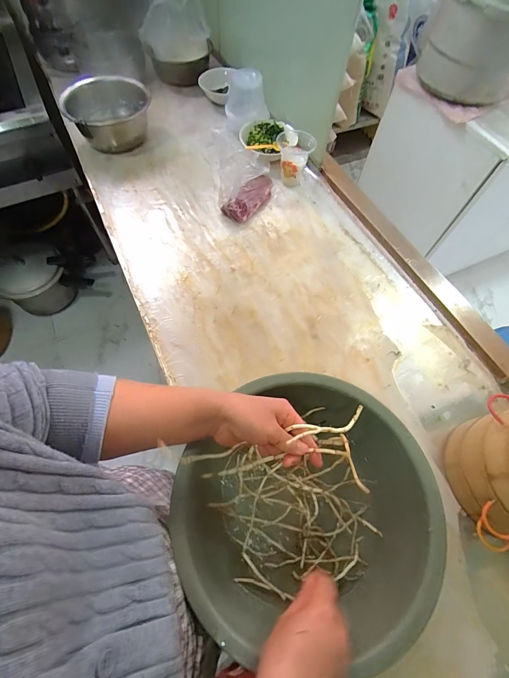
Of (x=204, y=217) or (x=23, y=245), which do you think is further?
(x=23, y=245)

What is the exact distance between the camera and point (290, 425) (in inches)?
14.55

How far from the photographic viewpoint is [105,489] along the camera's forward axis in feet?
0.895

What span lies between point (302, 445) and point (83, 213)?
125.2 centimetres

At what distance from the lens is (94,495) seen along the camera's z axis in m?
0.264

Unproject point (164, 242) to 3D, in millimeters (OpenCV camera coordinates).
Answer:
(-197, -211, 686)

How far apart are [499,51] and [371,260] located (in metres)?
0.771

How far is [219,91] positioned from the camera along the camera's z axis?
95.8 centimetres

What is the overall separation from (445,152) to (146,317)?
1.131 m

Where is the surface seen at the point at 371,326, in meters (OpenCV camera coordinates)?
(0.226, -0.025, 0.608)

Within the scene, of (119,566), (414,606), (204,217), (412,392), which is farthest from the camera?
(204,217)

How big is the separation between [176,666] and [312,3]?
118.6 centimetres

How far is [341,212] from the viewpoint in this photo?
74.3 centimetres

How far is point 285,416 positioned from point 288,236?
1.540 feet

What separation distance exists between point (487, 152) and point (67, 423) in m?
1.242

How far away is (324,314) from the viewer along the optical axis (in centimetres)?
61.8

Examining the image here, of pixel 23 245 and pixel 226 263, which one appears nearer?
pixel 226 263

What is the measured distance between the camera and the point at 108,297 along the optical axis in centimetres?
139.9

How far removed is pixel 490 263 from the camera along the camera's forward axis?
5.184 feet

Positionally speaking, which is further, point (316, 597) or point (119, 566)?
point (316, 597)

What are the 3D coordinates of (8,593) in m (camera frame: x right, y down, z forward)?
(-0.132, 0.136, 0.167)

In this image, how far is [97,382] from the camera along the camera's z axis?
0.327 m

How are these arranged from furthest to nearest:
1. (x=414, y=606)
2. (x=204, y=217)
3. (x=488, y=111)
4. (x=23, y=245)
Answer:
(x=23, y=245) → (x=488, y=111) → (x=204, y=217) → (x=414, y=606)
